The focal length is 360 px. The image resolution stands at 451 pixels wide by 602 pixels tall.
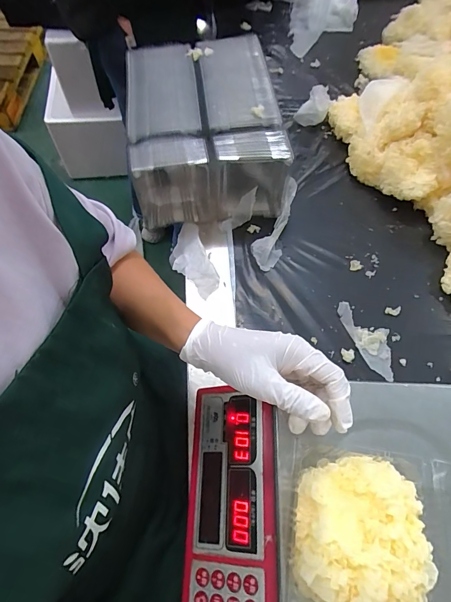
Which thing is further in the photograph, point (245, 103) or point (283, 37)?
point (283, 37)

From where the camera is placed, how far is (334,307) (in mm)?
539

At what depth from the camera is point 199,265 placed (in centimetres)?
55.3

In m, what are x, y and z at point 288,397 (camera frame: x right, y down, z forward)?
(0.049, 0.075, 0.278)

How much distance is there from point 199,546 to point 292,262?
15.89 inches

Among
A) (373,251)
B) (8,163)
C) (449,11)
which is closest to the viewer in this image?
(8,163)

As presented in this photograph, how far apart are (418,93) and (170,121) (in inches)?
16.80

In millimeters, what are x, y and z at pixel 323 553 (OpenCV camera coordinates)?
(73, 187, 264)

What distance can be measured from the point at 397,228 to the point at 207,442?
47.9 cm

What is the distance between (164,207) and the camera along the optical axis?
24.57 inches

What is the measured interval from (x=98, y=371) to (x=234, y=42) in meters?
0.65

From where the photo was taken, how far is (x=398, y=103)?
2.134 feet

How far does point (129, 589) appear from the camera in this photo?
0.41 m

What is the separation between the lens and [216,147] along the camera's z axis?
0.51 m

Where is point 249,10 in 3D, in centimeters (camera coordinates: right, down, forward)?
(7.1, -85.9, 105.8)

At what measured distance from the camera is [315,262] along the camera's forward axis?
0.58 metres

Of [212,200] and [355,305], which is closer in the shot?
[355,305]

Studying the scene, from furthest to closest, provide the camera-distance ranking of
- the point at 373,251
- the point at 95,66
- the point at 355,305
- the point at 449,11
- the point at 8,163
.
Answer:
the point at 95,66 > the point at 449,11 > the point at 373,251 > the point at 355,305 > the point at 8,163

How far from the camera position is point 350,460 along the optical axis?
0.31 meters

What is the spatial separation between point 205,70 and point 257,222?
271 millimetres

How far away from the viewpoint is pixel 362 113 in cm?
70.0

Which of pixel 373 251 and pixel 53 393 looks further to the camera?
pixel 373 251

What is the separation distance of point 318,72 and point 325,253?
1.948ft
